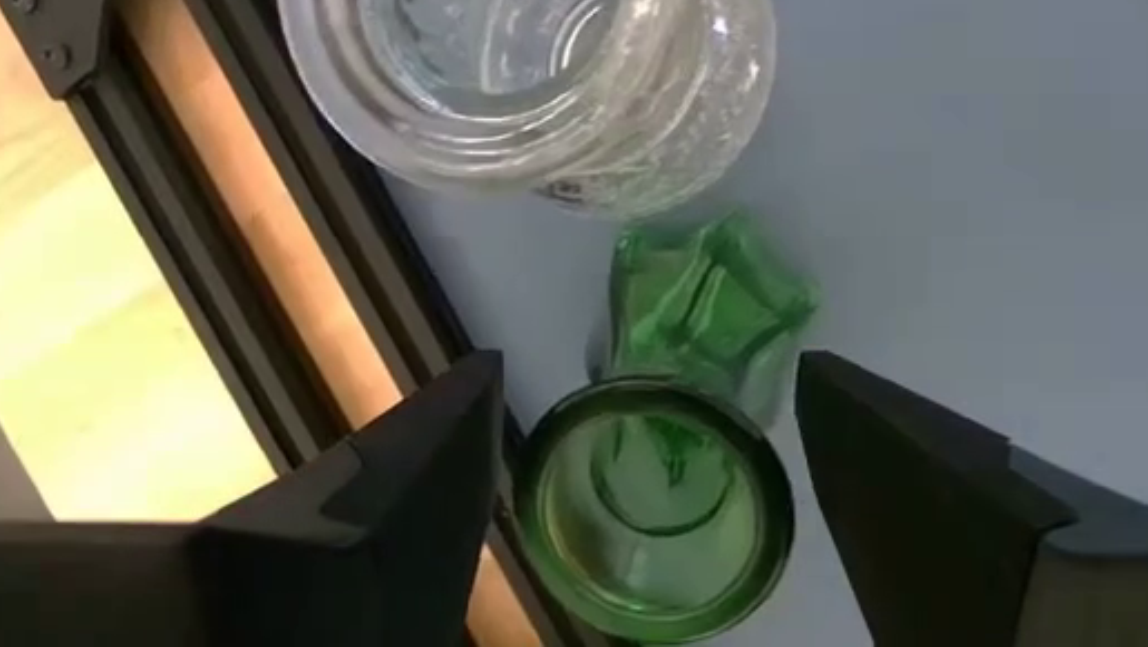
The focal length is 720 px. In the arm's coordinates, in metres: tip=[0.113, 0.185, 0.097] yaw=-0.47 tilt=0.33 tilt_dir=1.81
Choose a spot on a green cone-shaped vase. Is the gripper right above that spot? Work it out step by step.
Green cone-shaped vase: pixel (658, 500)
Where the gripper would land: (648, 378)
Error right in the image ≈ 0.001 m
Error up in the image ≈ -0.018 m
Image right, in the arm's axes = (cos(yaw), sin(yaw)) = (cos(-0.47), sin(-0.47)) = (0.892, -0.453)
Image up, in the arm's axes = (-sin(yaw), cos(yaw)) = (0.453, 0.892)
Move = error right × image right + error up × image up = 0.001 × (0.892, -0.453) + (-0.018) × (0.453, 0.892) = (-0.007, -0.017) m
New position = tip + move = (0.113, 0.185) + (-0.007, -0.017) = (0.106, 0.168) m
Distance to move = √((-0.007)² + (-0.017)²) = 0.018 m
Lined up (within 0.02 m)? 0.018 < 0.02, so yes
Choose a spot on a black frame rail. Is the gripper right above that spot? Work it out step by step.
Black frame rail: pixel (333, 175)
Where the gripper would land: (648, 378)
Error right in the image ≈ -0.108 m
Error up in the image ≈ 0.032 m
Image right, in the arm's axes = (cos(yaw), sin(yaw)) = (cos(-0.47), sin(-0.47)) = (0.892, -0.453)
Image up, in the arm's axes = (-sin(yaw), cos(yaw)) = (0.453, 0.892)
Move = error right × image right + error up × image up = -0.108 × (0.892, -0.453) + 0.032 × (0.453, 0.892) = (-0.082, 0.077) m
New position = tip + move = (0.113, 0.185) + (-0.082, 0.077) = (0.031, 0.262) m
Distance to move = √((-0.082)² + 0.077²) = 0.112 m
Lined up (within 0.02 m)? 0.112 ≥ 0.02, so no
